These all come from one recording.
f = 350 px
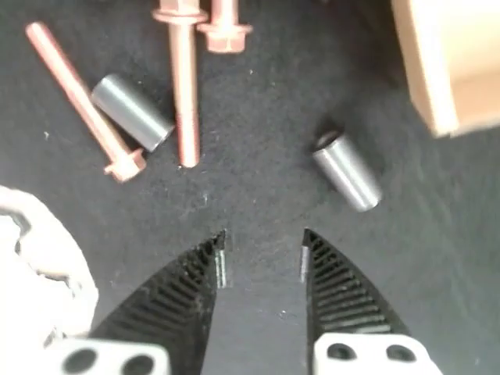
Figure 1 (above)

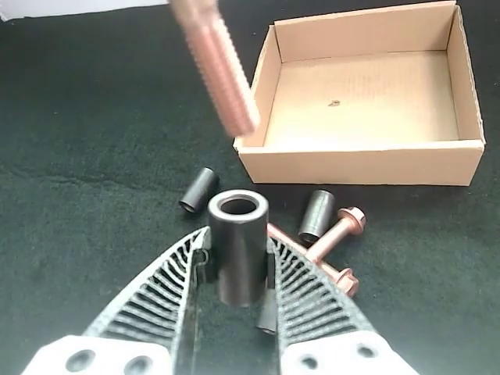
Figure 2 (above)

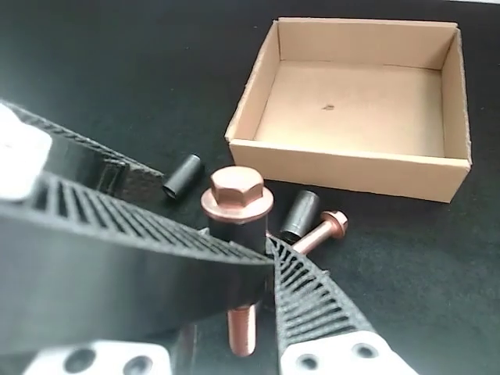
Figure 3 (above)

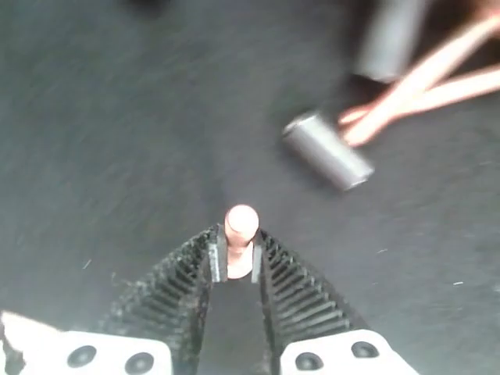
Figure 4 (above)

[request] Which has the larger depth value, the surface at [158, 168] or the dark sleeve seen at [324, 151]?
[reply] The surface at [158, 168]
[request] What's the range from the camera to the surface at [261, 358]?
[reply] About 22.4 cm
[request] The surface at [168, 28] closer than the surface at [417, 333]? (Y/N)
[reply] Y
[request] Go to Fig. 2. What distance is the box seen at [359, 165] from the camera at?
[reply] About 25.5 cm
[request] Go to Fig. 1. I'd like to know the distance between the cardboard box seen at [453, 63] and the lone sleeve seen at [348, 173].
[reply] About 6.4 cm
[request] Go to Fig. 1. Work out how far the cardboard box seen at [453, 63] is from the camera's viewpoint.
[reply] About 15.2 cm
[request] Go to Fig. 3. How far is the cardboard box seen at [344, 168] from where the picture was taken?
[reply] About 25.7 cm
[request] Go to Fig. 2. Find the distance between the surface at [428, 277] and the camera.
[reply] About 22.0 cm
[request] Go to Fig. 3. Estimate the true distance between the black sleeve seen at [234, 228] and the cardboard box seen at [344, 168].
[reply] About 16.5 cm
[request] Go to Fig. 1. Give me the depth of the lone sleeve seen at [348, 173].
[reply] About 17.3 cm
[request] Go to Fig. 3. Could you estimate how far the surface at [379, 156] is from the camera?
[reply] About 23.9 cm
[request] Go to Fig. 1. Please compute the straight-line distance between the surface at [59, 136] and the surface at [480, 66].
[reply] About 20.5 cm
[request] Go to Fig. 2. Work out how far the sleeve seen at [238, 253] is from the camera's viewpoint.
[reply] About 11.5 cm
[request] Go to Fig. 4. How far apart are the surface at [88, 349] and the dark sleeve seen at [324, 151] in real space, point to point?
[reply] About 11.7 cm
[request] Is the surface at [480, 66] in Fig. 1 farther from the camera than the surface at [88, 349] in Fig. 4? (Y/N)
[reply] Y
